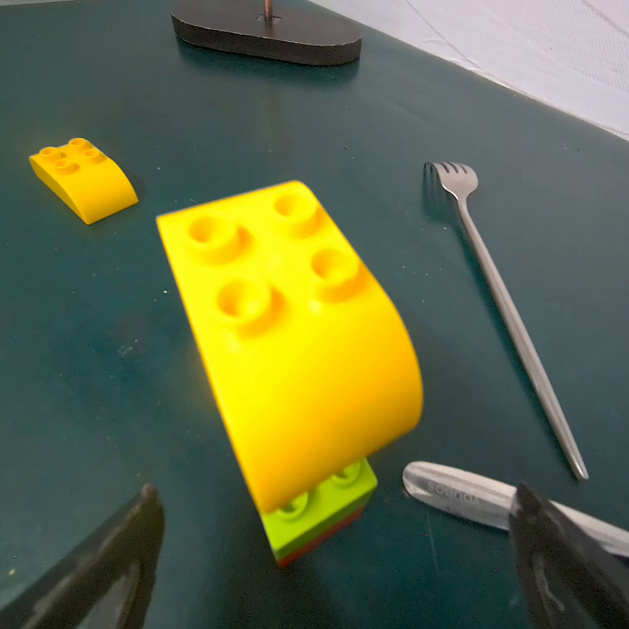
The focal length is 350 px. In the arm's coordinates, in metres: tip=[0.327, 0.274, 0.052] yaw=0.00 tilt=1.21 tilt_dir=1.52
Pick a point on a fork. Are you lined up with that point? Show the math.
Fork: at (459, 180)
Where the gripper would land if lowered vertically: (330, 510)
Offset right in the image ≈ 0.094 m
Offset up in the image ≈ 0.209 m
Image right, in the arm's axes = (cos(yaw), sin(yaw)) = (cos(0.00), sin(0.00)) = (1.000, 0.000)
Image up, in the arm's axes = (-sin(yaw), cos(yaw)) = (0.000, 1.000)
Move = offset right × image right + offset up × image up = 0.094 × (1.000, 0.000) + 0.209 × (0.000, 1.000) = (0.094, 0.209) m
Target = tip + move = (0.327, 0.274) + (0.094, 0.209) = (0.421, 0.483) m
Length of the move = √(0.094² + 0.209²) = 0.229 m
Lined up (within 0.02 m)? 0.229 ≥ 0.02, so no
